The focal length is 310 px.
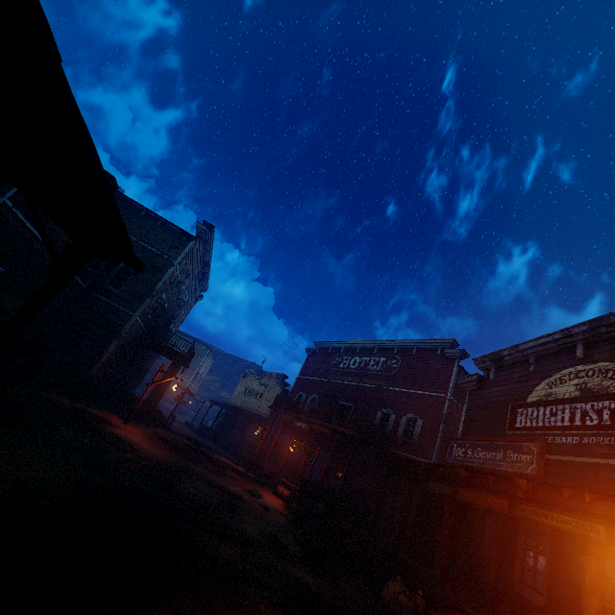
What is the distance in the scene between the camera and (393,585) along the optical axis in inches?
310

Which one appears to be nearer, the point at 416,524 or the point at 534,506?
the point at 534,506

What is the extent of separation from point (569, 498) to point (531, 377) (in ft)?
19.1

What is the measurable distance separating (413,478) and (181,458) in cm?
992

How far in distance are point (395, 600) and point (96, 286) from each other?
19.1 metres

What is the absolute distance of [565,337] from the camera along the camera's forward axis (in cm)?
969

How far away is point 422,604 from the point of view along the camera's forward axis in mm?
7414

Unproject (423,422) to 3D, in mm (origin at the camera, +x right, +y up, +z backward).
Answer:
(7102, -7043, -18859)

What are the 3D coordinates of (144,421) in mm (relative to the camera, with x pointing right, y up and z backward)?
(-10817, -7562, -20422)

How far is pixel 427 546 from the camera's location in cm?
1059

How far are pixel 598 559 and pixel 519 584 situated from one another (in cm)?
393

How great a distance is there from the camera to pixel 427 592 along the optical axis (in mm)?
7895

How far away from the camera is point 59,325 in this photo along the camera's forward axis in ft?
53.3

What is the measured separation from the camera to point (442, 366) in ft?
66.3

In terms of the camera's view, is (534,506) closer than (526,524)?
Yes

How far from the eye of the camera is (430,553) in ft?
33.6

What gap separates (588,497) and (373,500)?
1533 cm

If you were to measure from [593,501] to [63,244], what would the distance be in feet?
60.5

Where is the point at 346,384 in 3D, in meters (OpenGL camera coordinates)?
(3.24, -6.44, -25.59)

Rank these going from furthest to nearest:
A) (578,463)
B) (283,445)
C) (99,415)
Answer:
(283,445), (99,415), (578,463)

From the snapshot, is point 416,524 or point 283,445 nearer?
point 416,524

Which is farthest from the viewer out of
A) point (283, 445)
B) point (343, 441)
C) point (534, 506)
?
point (283, 445)

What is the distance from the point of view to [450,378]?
63.5ft
